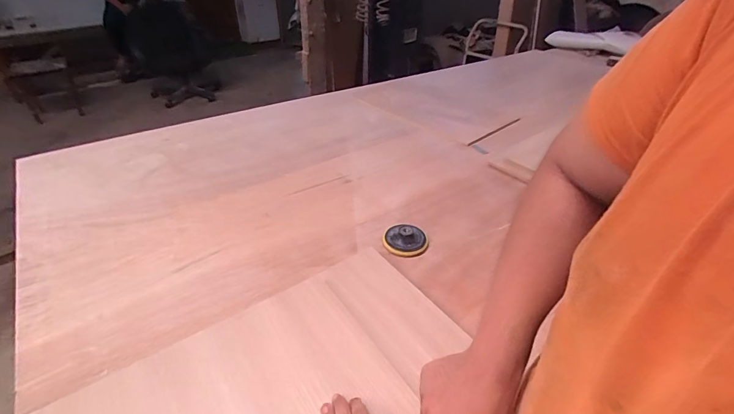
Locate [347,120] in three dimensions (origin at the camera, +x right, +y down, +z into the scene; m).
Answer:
(-0.068, -0.304, 1.323)

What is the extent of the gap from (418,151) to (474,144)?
182 millimetres

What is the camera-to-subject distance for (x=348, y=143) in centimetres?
118.7

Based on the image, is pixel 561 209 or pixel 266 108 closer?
pixel 561 209

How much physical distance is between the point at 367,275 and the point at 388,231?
15.0 cm

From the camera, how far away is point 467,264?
30.04 inches

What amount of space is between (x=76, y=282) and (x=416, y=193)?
752 mm

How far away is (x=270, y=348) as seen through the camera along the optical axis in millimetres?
559

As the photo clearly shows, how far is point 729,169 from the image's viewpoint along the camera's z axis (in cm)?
16.8

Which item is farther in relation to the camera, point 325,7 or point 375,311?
point 325,7

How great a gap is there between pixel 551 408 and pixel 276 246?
2.027 feet

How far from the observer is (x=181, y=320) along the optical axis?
64.8 centimetres

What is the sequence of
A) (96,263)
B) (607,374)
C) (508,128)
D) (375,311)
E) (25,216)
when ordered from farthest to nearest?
(508,128) > (25,216) > (96,263) > (375,311) > (607,374)

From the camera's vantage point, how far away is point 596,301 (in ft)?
0.796

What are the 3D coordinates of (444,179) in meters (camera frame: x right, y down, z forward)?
(0.209, -0.075, 1.010)

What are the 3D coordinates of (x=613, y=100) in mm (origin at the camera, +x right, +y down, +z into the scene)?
(199, -86, 302)

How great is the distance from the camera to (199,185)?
976 mm

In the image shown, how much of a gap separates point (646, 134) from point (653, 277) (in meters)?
0.125

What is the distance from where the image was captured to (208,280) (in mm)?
721

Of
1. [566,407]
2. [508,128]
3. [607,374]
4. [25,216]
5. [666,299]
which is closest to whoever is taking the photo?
[666,299]

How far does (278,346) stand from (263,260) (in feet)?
0.790

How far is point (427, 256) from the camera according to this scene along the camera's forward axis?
30.37 inches

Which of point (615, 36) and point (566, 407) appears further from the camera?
point (615, 36)
